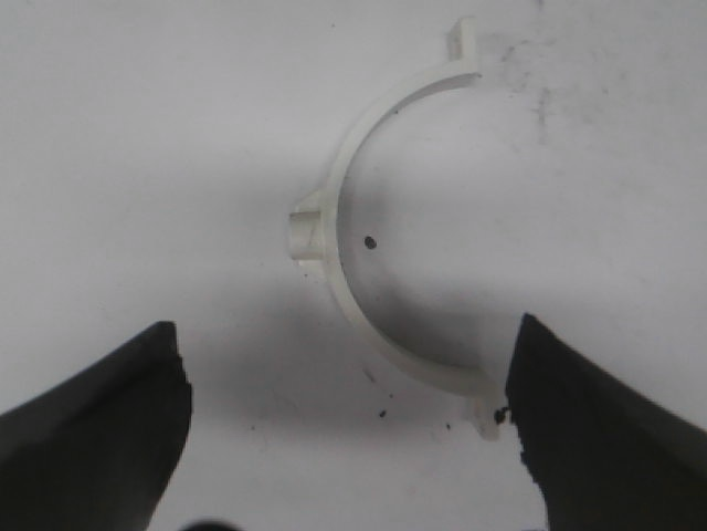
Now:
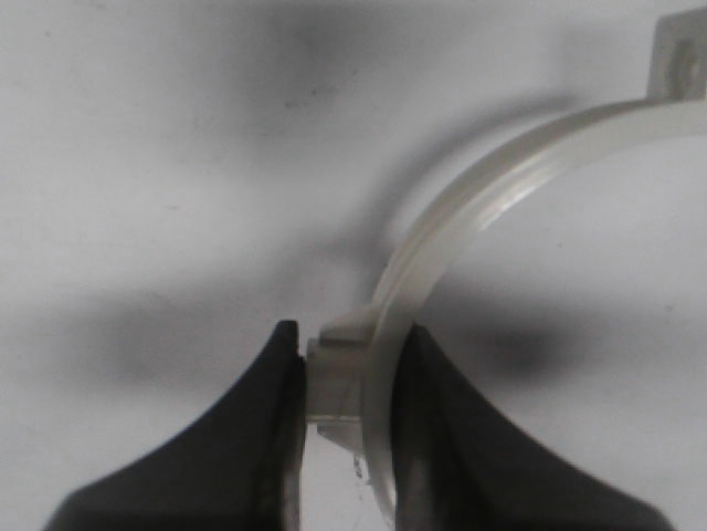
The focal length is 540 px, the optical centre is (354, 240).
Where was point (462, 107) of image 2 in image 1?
out of view
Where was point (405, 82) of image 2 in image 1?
out of view
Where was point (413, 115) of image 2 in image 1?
out of view
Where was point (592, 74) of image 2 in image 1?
out of view
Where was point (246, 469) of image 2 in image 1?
on the gripper
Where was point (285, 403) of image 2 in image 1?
on the gripper
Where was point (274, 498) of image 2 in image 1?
on the gripper
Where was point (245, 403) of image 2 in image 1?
on the gripper
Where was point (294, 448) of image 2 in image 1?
on the gripper
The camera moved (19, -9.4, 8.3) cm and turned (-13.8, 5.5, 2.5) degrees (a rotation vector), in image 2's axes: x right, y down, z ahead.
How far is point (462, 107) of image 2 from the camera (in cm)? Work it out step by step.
Same point in image 1: out of view, so can't triangulate
Depth by eye ≈ 13.8 cm
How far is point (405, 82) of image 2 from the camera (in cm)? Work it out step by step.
Same point in image 1: out of view, so can't triangulate
Depth by eye ≈ 13.5 cm
